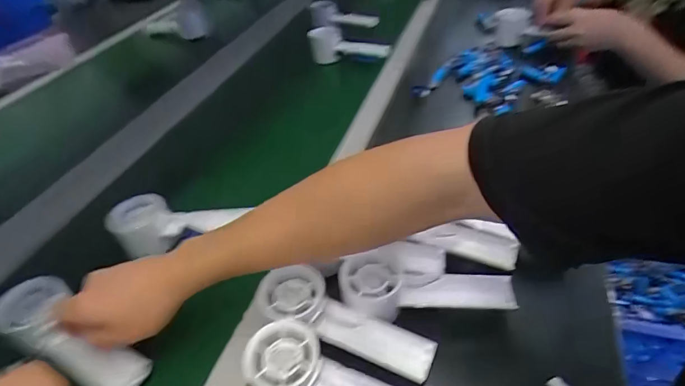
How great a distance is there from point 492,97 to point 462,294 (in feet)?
1.318

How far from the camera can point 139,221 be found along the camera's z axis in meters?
0.445

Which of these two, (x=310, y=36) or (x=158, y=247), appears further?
(x=310, y=36)

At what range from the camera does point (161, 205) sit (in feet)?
1.551

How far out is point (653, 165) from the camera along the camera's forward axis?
8.94 inches

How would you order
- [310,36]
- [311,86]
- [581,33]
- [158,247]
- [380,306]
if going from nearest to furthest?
[380,306], [158,247], [581,33], [310,36], [311,86]

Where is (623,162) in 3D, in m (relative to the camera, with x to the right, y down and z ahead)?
(0.163, -0.017, 0.231)

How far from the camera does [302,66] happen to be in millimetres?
878

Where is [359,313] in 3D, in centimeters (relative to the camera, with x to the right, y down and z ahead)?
(1.5, 10.8, 35.8)

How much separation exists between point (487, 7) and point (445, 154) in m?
0.834

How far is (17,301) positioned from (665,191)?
534 mm

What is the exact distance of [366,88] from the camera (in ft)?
3.160

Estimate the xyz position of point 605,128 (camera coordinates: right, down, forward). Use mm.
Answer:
(151, -37, 229)

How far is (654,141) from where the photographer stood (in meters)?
0.224

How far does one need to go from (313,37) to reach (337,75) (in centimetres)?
13.7

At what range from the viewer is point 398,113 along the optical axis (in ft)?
2.172

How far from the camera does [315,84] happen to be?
952 millimetres

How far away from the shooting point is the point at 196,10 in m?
1.078

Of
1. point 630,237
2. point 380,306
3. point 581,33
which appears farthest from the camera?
point 581,33

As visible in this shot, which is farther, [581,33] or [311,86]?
[311,86]

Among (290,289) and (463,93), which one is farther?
(463,93)

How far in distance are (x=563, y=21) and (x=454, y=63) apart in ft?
0.675

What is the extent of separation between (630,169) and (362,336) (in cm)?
23.2
